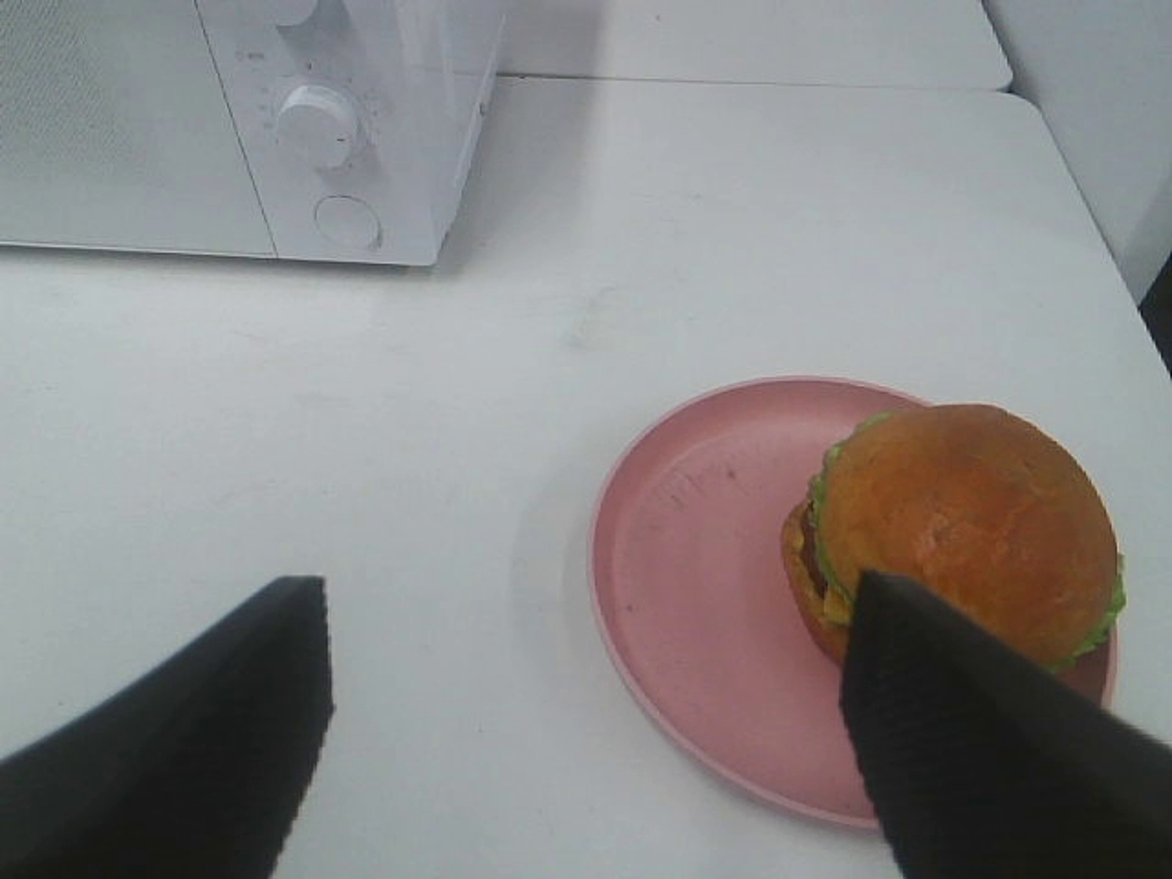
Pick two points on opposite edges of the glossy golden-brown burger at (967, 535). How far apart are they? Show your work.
Actual size ~ 13.0 cm
Edges: (785, 527), (1116, 543)
Apparent size = sqrt((1116 - 785)**2 + (543 - 527)**2) = 331 px
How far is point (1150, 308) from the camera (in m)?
0.55
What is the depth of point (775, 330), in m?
0.51
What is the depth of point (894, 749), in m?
0.11
